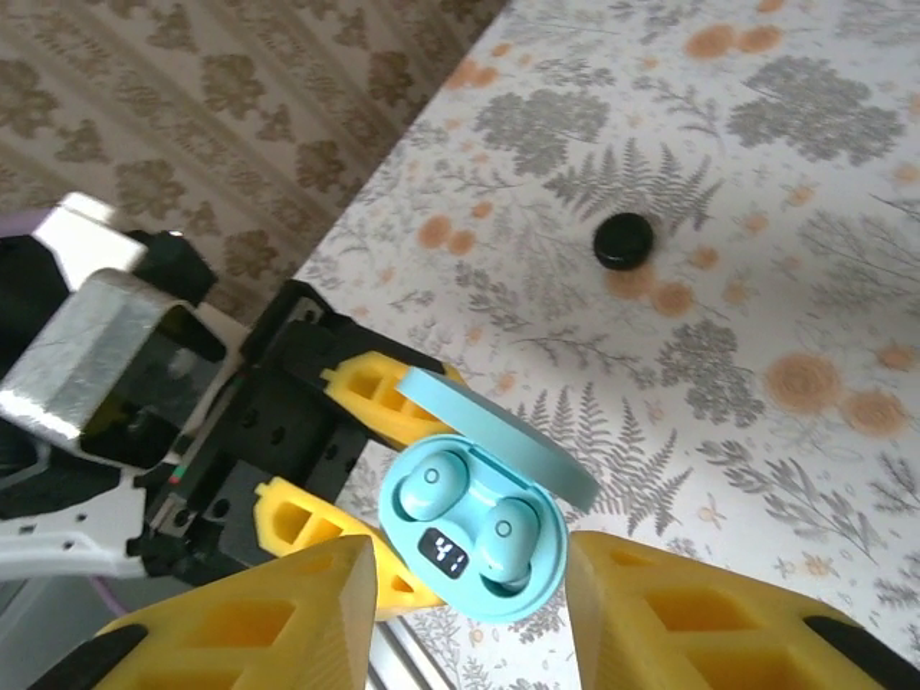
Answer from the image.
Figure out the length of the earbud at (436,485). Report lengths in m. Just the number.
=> 0.02
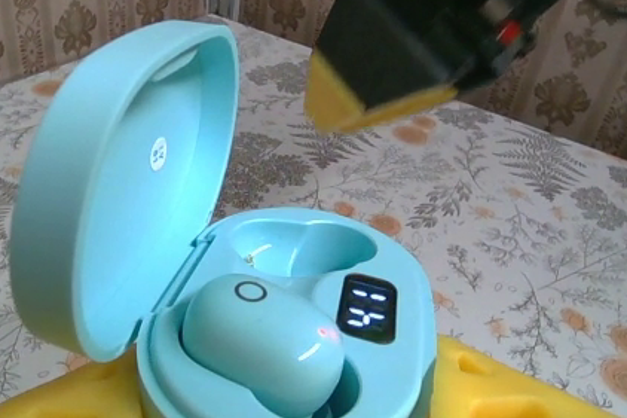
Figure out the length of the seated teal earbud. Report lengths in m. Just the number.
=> 0.02
